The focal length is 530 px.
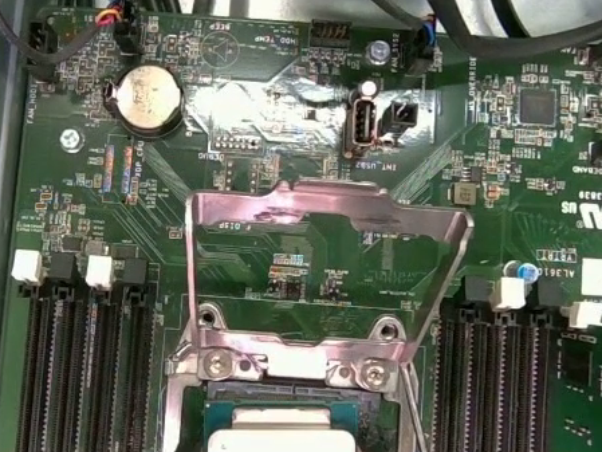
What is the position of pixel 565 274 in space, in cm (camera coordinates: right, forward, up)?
(8.3, 17.4, -1.5)

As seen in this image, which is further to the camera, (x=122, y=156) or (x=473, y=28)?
(x=473, y=28)

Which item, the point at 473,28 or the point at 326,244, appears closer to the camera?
the point at 326,244

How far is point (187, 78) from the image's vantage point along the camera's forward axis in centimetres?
16.8

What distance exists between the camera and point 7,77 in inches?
6.05

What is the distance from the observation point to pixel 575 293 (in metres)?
0.174

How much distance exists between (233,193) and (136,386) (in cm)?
7.8

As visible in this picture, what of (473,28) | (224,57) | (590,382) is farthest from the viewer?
(473,28)

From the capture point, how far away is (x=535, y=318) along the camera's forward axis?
0.159 meters

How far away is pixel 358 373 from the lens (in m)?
0.159

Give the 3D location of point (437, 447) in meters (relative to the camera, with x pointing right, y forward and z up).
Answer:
(0.041, 0.163, -0.067)

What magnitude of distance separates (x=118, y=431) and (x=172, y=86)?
10.6cm

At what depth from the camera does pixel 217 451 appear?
0.470ft

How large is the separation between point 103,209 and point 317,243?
6.7cm

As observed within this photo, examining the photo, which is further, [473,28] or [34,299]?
[473,28]

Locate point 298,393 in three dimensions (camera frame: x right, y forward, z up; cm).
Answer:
(-0.1, 15.6, -5.0)

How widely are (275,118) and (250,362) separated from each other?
76 mm

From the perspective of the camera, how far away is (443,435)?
0.163 meters

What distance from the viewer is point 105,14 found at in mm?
146

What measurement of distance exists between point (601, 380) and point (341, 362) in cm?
6.8

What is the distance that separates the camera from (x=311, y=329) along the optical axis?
164 millimetres

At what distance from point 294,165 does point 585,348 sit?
97mm

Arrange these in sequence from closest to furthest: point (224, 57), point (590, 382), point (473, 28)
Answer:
1. point (590, 382)
2. point (224, 57)
3. point (473, 28)
